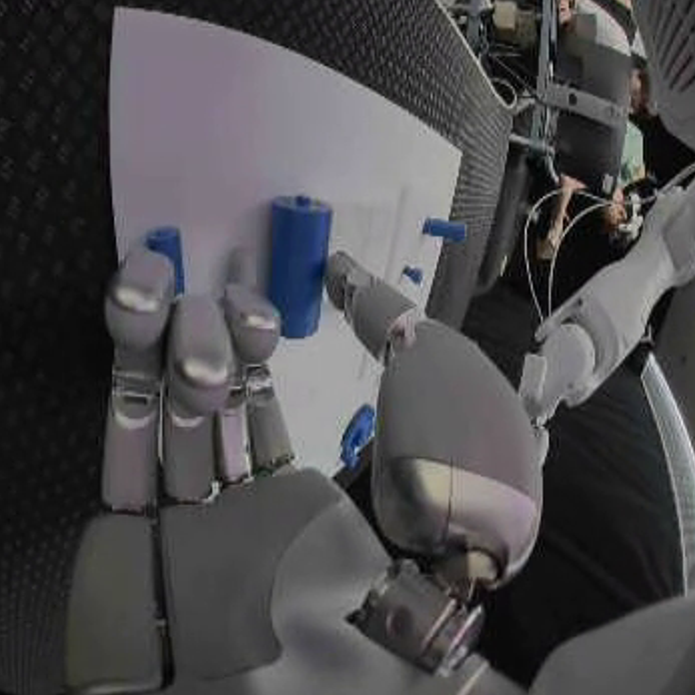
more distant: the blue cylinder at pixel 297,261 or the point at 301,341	the point at 301,341
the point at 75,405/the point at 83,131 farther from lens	the point at 75,405
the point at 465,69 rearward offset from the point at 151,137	181 millimetres
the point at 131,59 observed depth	52 millimetres
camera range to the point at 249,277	140 millimetres
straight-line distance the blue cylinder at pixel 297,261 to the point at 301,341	74 millimetres
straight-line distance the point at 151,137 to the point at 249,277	79 millimetres
